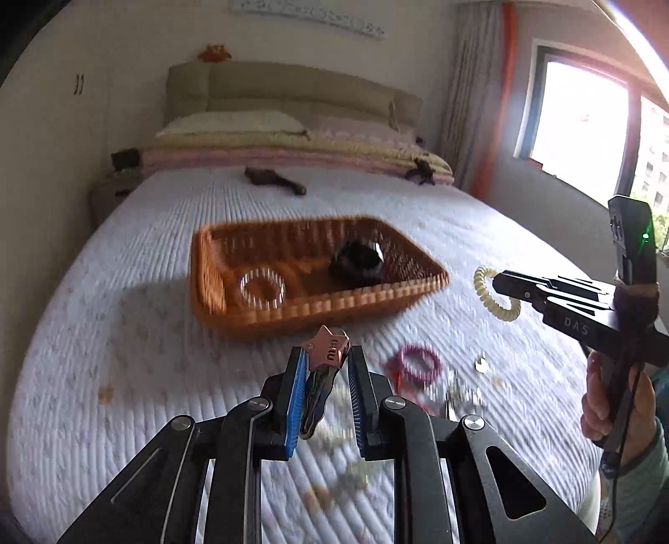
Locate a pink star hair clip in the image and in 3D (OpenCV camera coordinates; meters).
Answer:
[328,350], at (0.000, 0.031, 0.123)

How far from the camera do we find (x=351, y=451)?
173 millimetres

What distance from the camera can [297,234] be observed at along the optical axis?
0.359 metres

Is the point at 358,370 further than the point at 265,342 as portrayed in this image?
No

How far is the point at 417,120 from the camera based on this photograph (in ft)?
5.579

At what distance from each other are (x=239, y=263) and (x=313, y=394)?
0.264 metres

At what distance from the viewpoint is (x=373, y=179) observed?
3.471 ft

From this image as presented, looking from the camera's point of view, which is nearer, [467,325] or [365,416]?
[365,416]

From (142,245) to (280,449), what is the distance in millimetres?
440

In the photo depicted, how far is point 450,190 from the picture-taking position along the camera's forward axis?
4.272 ft

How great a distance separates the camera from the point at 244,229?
32.6 centimetres

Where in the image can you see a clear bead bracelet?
(262,288)

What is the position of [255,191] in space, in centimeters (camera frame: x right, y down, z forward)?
(-20.5, -26.2, 66.1)

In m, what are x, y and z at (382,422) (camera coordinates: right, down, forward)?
(0.017, 0.043, 0.073)

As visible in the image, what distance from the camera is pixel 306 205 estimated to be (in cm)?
60.8

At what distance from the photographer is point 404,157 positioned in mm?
1262

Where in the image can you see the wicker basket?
(318, 312)

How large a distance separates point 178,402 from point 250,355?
0.085 meters

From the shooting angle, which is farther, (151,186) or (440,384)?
(151,186)

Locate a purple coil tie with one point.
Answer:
(418, 363)

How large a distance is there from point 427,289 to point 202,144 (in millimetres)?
1059
